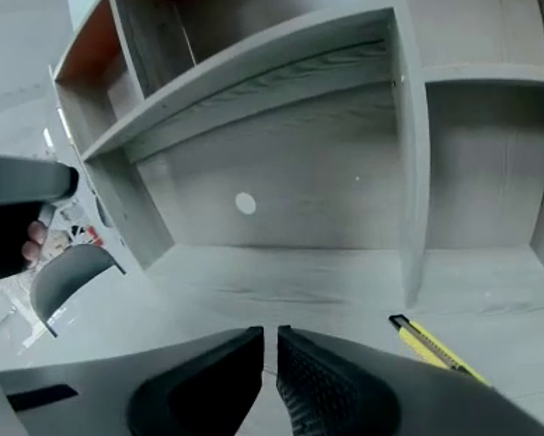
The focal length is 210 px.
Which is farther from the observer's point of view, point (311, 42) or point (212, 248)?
point (212, 248)

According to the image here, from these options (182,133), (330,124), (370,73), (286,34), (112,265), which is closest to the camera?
(286,34)

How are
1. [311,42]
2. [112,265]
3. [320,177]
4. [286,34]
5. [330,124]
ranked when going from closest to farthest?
[286,34] → [311,42] → [330,124] → [320,177] → [112,265]

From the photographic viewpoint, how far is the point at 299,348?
8.7cm

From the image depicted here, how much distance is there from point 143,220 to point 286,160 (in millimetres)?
438

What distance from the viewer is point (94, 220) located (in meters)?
2.859

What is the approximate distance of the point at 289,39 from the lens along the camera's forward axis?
0.167 meters

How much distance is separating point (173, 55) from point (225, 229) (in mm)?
381

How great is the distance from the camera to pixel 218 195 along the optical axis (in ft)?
1.534

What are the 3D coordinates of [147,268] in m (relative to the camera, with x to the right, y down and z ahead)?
(-0.353, 0.144, 0.542)

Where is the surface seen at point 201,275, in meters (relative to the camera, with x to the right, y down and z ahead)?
(-0.158, 0.129, 0.451)

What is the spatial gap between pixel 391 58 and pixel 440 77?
0.090 meters

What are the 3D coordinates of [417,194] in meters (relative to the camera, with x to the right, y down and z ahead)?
(0.141, -0.023, 0.183)

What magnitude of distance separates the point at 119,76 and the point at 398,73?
58.2 centimetres

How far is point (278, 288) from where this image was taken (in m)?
0.356

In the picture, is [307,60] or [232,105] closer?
[307,60]

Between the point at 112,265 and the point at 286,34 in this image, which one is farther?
the point at 112,265

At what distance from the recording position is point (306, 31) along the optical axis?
15.3 centimetres

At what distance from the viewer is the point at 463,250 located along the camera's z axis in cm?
29.2

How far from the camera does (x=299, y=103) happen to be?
299 millimetres

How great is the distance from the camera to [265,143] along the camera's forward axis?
0.359 meters

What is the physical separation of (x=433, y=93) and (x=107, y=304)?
772 mm

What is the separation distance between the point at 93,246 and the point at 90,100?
74.7 cm
